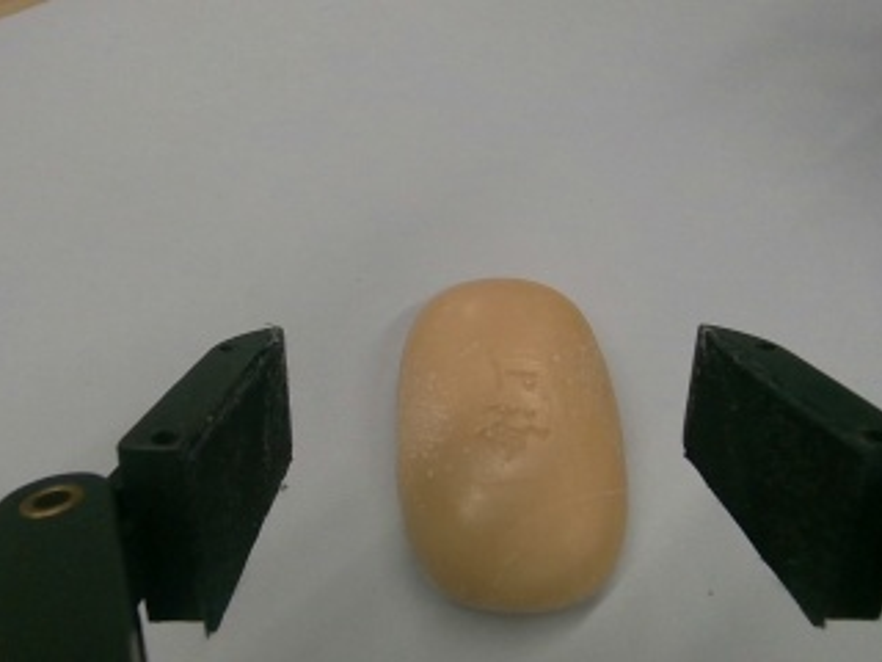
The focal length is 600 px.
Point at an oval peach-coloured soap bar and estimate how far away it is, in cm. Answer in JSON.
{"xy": [511, 442], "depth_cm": 14.4}
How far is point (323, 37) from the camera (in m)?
0.283
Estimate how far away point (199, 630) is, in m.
0.146
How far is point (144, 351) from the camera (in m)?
0.191
